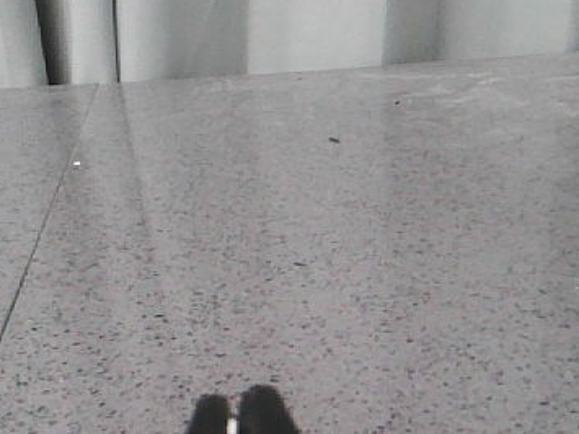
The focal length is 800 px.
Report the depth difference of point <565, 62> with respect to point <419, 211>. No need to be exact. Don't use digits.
Twenty-seven centimetres
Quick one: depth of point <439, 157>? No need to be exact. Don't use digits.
Forty-eight centimetres
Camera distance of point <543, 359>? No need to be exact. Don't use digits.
Twenty-nine centimetres
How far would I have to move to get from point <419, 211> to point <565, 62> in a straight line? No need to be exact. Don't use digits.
Thirty-four centimetres
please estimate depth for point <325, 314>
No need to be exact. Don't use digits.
Thirty-two centimetres
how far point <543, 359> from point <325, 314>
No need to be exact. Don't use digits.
Eight centimetres
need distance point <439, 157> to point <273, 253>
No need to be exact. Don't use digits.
Sixteen centimetres
